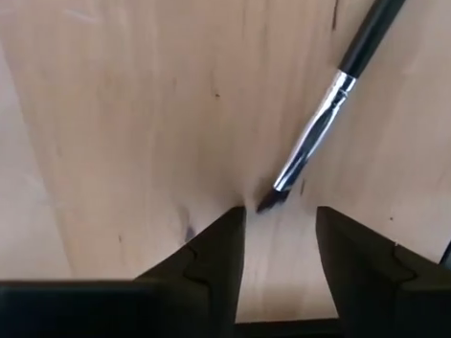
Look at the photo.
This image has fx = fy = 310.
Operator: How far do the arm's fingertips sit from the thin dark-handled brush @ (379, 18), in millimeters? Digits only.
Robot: 69
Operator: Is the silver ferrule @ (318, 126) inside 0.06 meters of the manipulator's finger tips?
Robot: Yep
